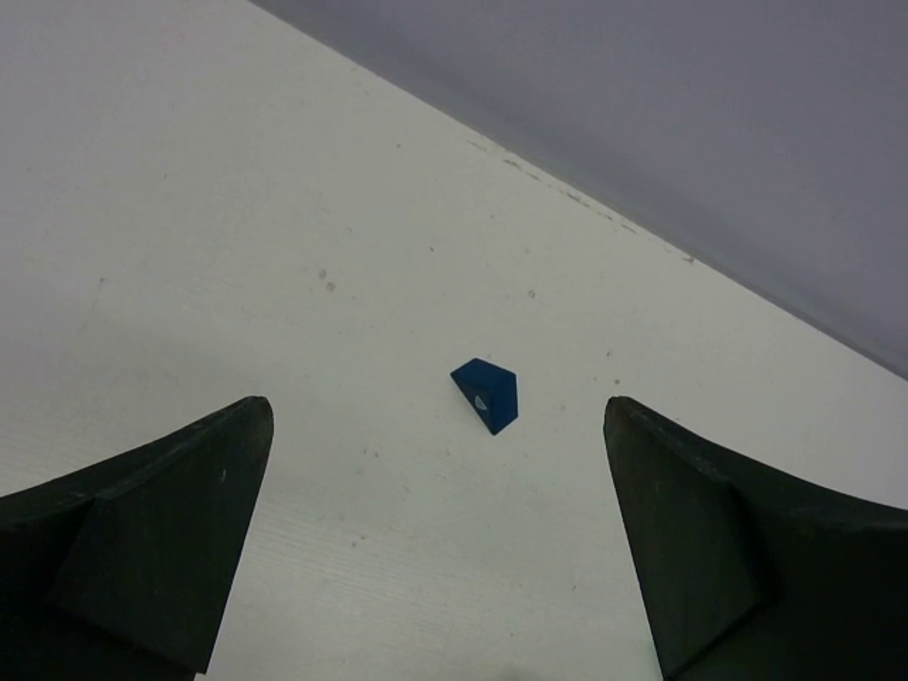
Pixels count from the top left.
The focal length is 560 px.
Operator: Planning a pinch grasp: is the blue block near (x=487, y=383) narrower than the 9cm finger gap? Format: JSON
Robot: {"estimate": true}
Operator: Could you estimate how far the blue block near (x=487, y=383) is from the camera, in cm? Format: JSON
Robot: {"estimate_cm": 40.1}
